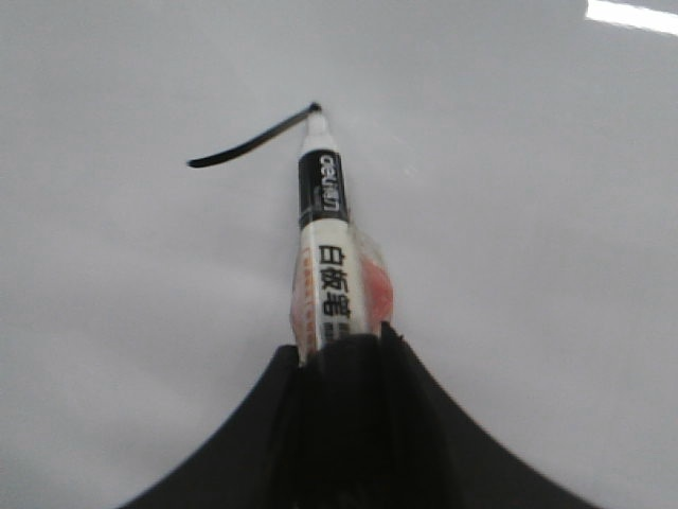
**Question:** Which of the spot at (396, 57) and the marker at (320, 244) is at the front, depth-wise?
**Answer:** marker at (320, 244)

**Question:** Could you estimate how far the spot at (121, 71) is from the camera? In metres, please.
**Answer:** 0.230

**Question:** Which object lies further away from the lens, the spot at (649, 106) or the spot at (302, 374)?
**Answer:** spot at (649, 106)

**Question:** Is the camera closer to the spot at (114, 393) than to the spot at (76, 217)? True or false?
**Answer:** false

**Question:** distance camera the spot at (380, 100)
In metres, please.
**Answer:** 0.206

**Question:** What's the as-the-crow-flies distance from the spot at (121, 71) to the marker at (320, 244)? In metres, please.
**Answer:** 0.129

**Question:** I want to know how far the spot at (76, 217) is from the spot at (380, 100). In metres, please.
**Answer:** 0.141

